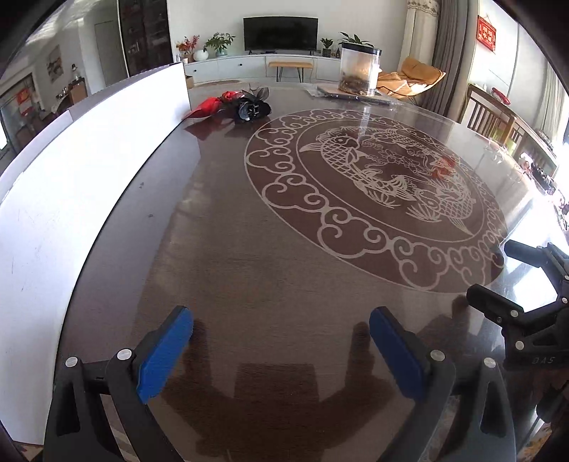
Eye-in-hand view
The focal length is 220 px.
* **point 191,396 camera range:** 0.091 m
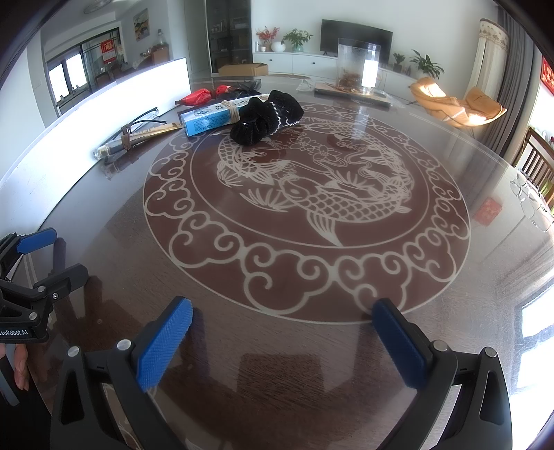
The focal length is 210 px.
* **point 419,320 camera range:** 0.107 m
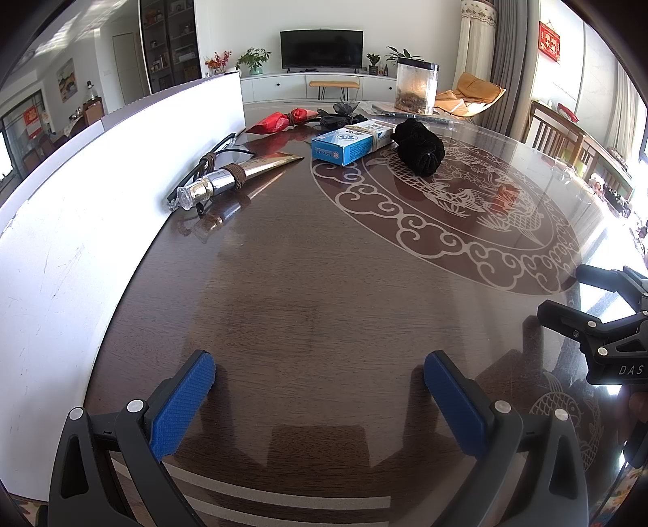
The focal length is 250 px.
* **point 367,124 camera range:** 0.274 m
